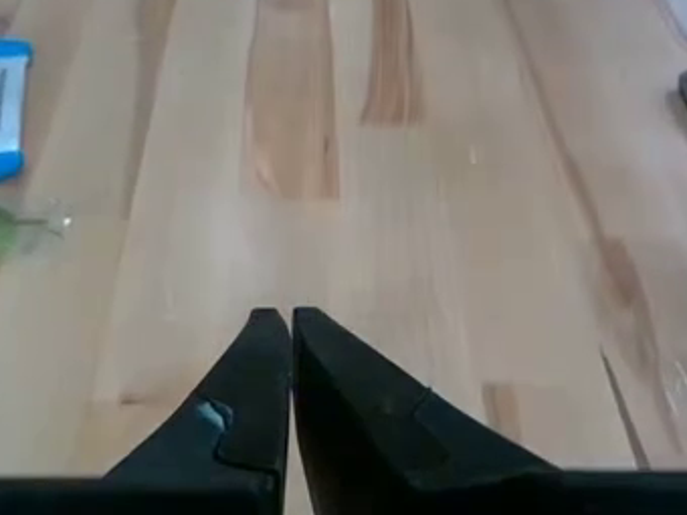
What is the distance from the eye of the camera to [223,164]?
0.285 m

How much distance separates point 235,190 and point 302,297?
6.0 cm

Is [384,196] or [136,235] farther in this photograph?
[384,196]

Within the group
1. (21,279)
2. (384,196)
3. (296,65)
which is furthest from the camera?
(296,65)

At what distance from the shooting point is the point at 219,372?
7.9 centimetres

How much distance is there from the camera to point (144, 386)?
21.8cm

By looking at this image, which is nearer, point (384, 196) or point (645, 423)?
point (645, 423)

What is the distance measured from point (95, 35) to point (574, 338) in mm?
273

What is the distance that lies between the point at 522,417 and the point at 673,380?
2.17 inches

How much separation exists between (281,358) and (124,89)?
10.38 inches

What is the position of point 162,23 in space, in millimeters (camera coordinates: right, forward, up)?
(-99, 345, 128)

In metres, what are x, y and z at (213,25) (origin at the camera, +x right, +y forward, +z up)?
(-0.071, 0.347, 0.126)

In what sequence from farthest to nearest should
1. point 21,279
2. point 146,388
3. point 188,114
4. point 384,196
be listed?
1. point 188,114
2. point 384,196
3. point 21,279
4. point 146,388

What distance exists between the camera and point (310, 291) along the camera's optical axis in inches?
9.80

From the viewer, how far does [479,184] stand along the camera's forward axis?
0.290m

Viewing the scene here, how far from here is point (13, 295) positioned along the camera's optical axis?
23.4cm

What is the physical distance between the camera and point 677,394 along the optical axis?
0.783ft

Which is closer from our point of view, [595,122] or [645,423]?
[645,423]

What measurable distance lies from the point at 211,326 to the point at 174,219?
0.054 m

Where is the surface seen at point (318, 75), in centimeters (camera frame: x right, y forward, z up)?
(-1.3, 32.7, 9.1)

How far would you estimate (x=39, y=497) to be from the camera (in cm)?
3.3

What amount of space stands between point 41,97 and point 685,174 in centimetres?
29.4

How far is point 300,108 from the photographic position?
311 millimetres
